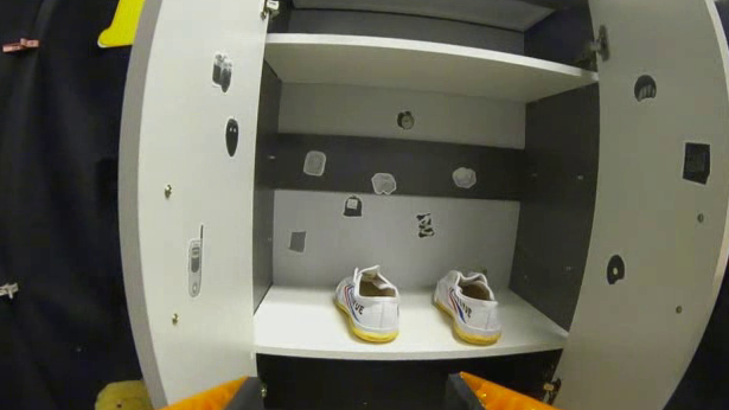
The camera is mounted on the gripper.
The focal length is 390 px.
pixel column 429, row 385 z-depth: 64.0 cm
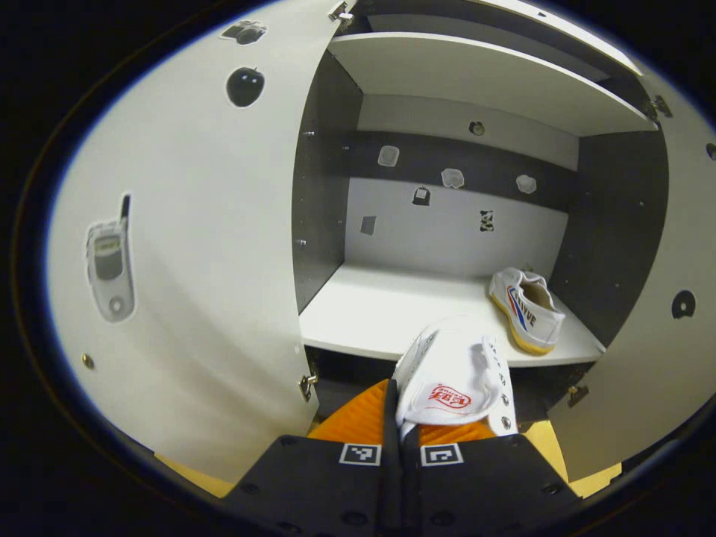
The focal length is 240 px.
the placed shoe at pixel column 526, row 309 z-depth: 26.0 cm
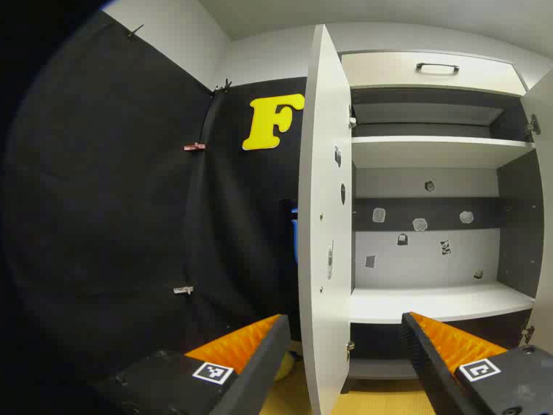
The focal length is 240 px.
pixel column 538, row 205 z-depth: 28.2 cm
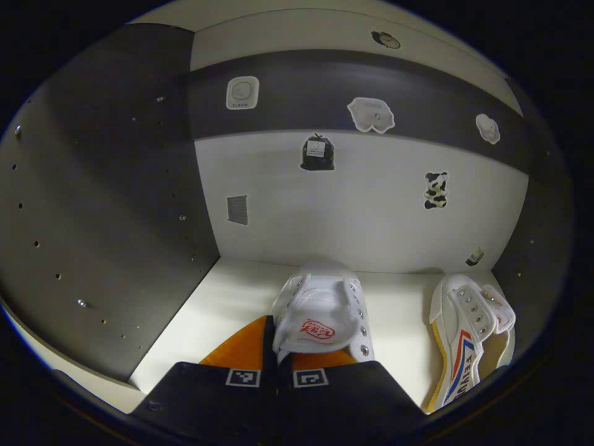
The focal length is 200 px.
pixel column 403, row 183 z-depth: 19.5 cm
